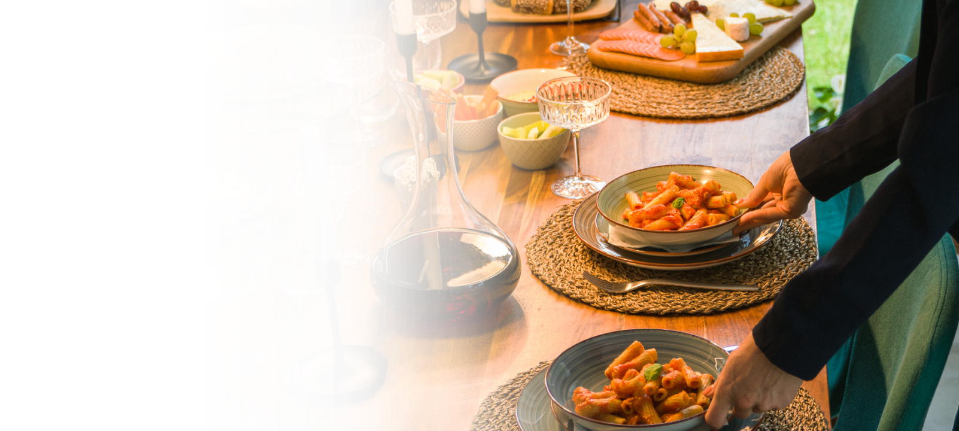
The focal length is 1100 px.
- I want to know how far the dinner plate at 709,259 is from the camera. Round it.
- About 1.4 m.
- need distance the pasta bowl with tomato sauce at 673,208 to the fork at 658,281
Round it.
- My estimate is 0.1 m.
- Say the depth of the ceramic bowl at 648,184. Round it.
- Roughly 1.6 m.
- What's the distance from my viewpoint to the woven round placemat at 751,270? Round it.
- I'd say 1.4 m.
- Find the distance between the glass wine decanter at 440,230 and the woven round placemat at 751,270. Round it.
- Around 0.4 m.
